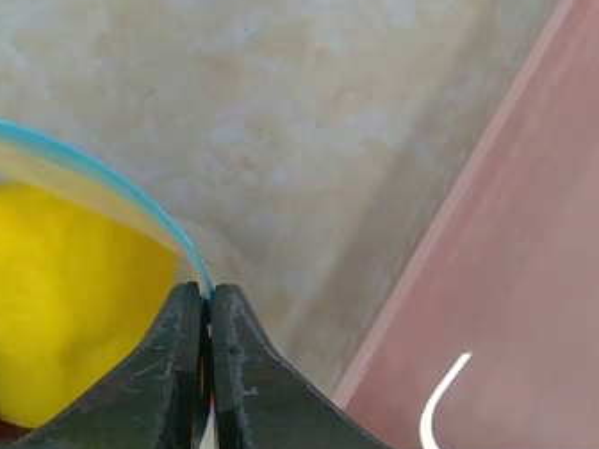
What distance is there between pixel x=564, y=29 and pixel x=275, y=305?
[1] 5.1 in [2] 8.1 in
2

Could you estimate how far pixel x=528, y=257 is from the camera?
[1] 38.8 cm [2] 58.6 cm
1

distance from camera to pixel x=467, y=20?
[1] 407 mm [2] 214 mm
1

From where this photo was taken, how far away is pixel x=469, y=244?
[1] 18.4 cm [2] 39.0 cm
2

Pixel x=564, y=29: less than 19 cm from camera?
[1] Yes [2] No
2

